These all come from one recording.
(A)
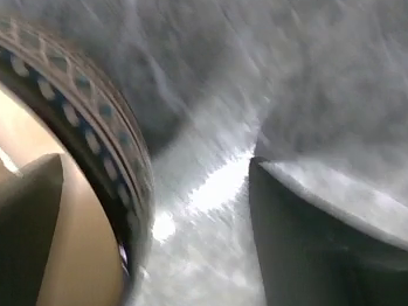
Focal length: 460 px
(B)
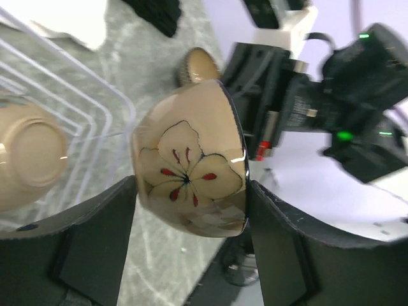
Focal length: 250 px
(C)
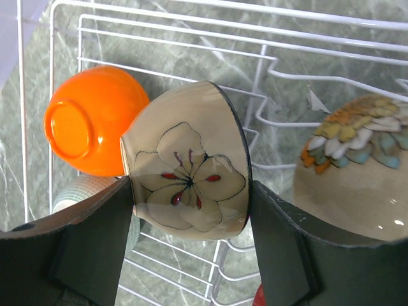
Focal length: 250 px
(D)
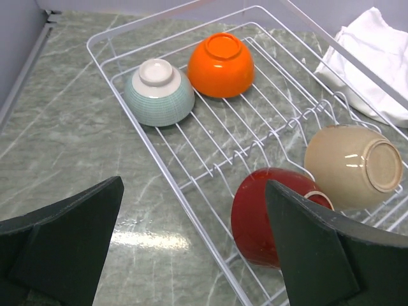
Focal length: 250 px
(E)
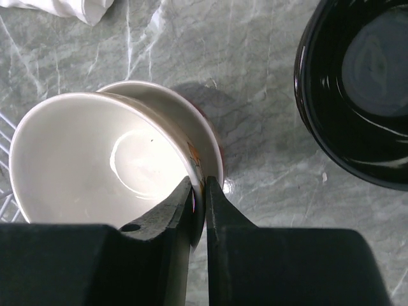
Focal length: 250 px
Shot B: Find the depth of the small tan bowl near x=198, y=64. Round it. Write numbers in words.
Fifty-two centimetres.
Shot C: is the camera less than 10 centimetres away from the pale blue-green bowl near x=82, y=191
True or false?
False.
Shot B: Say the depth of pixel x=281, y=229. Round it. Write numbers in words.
Eight centimetres.
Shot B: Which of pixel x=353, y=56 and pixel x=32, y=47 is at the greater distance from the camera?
Pixel x=32, y=47.
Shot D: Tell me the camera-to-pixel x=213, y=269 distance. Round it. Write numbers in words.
Thirty-two centimetres.
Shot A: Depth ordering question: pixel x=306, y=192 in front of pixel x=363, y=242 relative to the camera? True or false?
False.
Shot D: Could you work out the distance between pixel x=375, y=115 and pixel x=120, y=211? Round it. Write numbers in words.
Forty-four centimetres.
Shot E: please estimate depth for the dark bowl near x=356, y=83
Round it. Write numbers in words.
Fourteen centimetres.
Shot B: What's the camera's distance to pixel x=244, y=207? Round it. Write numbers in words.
Fourteen centimetres.
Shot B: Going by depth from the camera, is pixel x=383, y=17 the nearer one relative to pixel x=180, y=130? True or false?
False.
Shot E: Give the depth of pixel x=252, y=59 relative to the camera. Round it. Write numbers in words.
Nineteen centimetres.
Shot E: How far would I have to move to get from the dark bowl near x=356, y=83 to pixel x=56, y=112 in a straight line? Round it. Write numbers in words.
Seventeen centimetres.
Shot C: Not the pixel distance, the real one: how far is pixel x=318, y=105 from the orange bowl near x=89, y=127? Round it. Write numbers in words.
Twenty centimetres.
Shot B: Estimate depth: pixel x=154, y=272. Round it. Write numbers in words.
Forty-one centimetres.
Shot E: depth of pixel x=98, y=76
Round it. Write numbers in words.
Twenty-three centimetres.
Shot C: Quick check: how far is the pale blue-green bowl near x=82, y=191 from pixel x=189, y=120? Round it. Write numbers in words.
Nineteen centimetres.
